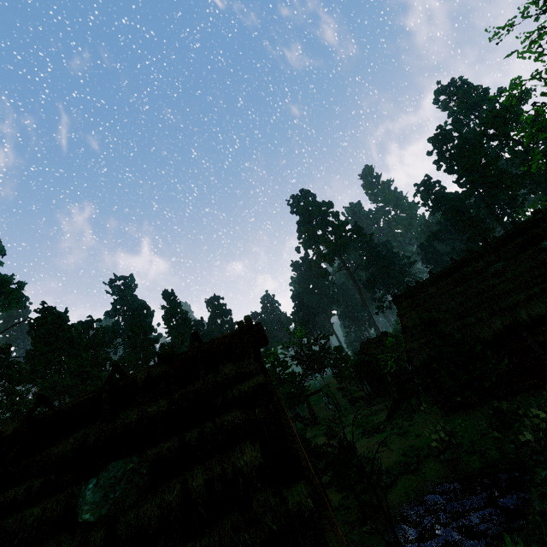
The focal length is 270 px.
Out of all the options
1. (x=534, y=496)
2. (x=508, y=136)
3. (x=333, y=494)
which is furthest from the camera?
(x=508, y=136)

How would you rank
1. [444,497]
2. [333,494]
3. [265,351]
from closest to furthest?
[444,497], [333,494], [265,351]

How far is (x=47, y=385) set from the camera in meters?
36.8

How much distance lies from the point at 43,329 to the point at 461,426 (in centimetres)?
5315

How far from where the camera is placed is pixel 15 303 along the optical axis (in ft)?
167

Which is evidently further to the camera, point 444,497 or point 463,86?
point 463,86

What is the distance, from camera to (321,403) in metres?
50.8

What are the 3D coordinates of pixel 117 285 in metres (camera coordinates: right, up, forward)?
(-41.13, -3.27, 72.12)

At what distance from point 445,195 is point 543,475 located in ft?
246

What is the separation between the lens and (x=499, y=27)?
1239 centimetres

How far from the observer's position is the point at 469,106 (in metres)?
73.6

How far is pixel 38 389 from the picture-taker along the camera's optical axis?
4088 centimetres

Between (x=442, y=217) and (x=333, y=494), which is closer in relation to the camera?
(x=333, y=494)

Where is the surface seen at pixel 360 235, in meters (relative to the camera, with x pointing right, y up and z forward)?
(23.02, 10.09, 72.56)

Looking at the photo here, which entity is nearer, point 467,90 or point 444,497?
point 444,497

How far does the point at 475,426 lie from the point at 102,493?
17.3 metres

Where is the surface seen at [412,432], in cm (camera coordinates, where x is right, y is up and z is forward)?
(866, -994, 1705)

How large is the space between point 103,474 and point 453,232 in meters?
86.4

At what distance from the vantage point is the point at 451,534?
1005cm

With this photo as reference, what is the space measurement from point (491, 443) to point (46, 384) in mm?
47758

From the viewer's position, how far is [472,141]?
2694 inches

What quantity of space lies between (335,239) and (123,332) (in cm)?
5753

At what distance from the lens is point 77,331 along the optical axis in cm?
4362
